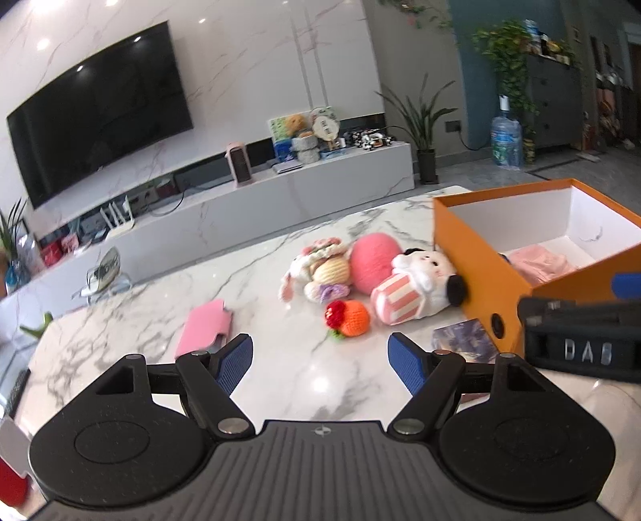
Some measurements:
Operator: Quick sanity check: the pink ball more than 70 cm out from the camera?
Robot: No
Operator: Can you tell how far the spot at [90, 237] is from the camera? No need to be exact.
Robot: 147 cm
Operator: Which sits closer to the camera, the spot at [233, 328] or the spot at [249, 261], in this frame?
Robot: The spot at [233, 328]
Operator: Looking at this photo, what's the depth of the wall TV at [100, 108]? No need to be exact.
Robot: 111 cm
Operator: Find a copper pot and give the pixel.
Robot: Not found
